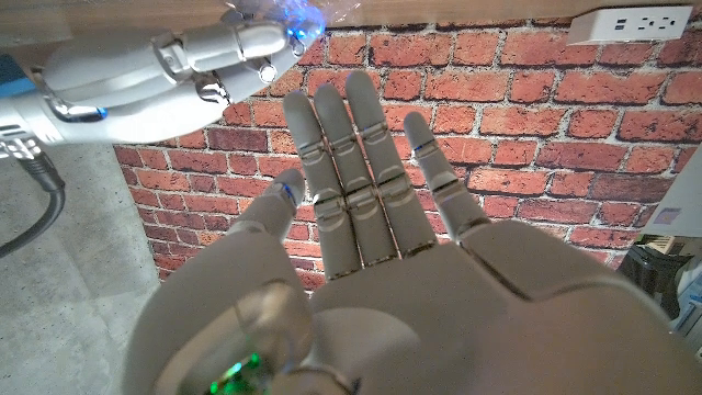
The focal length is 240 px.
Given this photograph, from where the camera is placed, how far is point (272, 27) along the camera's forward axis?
15.5cm

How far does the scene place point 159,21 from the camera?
1.631ft

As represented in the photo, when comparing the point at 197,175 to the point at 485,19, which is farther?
the point at 197,175

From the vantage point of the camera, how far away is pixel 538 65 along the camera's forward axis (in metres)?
0.533

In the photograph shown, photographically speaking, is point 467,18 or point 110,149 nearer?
point 467,18

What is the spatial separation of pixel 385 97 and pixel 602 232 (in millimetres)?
668

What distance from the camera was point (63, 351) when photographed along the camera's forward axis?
788mm

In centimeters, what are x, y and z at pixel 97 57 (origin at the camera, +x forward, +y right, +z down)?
(12.2, -12.5, -6.7)

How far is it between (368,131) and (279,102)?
59.8cm

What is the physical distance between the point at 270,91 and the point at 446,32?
1.430 feet

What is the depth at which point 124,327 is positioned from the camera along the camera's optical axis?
96.3 centimetres

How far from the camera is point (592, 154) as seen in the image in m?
0.580

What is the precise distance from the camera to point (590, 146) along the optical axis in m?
0.574

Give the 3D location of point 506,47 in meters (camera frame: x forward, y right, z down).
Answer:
(0.528, 0.347, -0.310)

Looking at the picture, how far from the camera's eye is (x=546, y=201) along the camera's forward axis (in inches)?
25.15

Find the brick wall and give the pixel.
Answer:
(548, 121)

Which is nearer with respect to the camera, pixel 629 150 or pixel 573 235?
pixel 629 150

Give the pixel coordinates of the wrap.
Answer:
[279,17]

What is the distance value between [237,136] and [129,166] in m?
0.417
